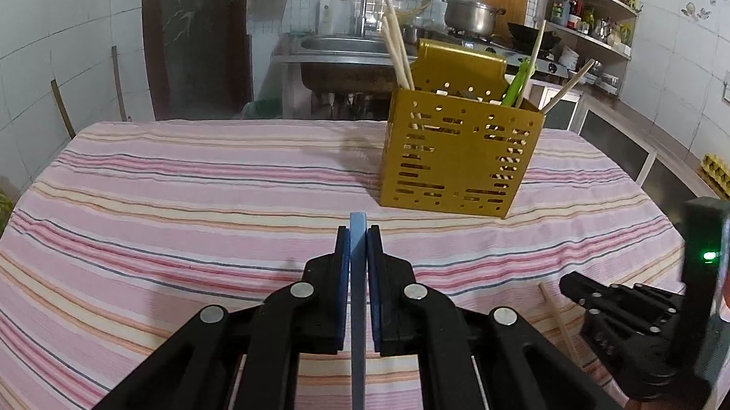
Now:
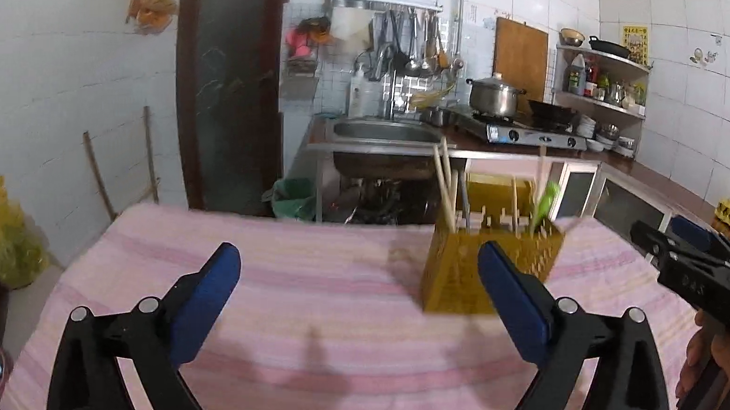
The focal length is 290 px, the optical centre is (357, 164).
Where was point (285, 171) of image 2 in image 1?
[255, 93]
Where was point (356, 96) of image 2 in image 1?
[326, 14]
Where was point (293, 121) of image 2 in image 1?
[261, 43]
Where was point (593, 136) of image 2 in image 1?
[575, 69]
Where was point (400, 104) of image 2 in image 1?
[372, 21]
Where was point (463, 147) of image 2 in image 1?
hidden
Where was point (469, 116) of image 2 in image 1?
[444, 33]
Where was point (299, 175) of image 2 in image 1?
[268, 96]
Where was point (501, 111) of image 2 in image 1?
[478, 28]
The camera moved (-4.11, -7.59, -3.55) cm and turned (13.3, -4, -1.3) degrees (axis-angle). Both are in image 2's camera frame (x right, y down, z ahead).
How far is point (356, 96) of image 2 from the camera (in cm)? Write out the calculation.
In image 1: (326, 14)
Lens distortion: too large to triangulate
Depth ≈ 146.6 cm
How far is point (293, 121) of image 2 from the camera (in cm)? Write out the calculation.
In image 1: (261, 43)
Lens distortion: too large to triangulate
Depth ≈ 154.6 cm
